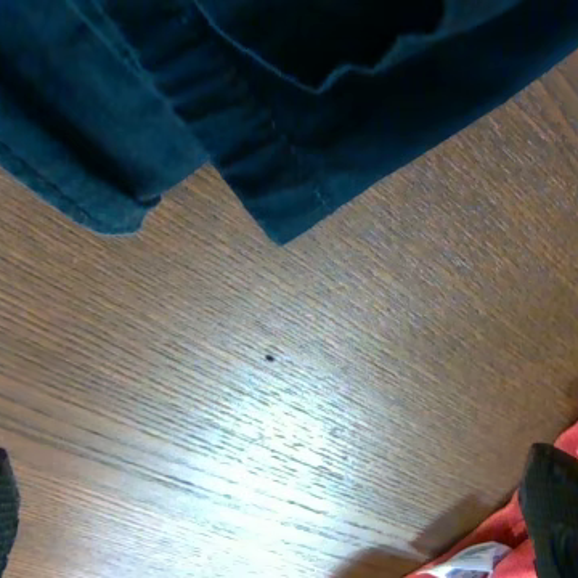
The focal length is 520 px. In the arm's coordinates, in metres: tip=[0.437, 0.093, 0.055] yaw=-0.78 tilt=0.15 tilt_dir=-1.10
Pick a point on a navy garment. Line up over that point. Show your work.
Navy garment: at (108, 93)
Spot straight below the gripper: (238, 301)
Offset right in the image ≈ -0.024 m
Offset up in the image ≈ 0.061 m
Image right, in the arm's axes = (cos(yaw), sin(yaw)) = (cos(-0.78), sin(-0.78)) = (0.711, -0.703)
Image up, in the arm's axes = (-sin(yaw), cos(yaw)) = (0.703, 0.711)
Move = offset right * image right + offset up * image up = -0.024 * (0.711, -0.703) + 0.061 * (0.703, 0.711) = (0.026, 0.060) m
Goal = tip + move = (0.437, 0.093) + (0.026, 0.060) = (0.463, 0.153) m
Length of the move = sqrt(0.026^2 + 0.060^2) = 0.065 m
Lined up already (within 0.02 m)? 0.065 >= 0.02, so no
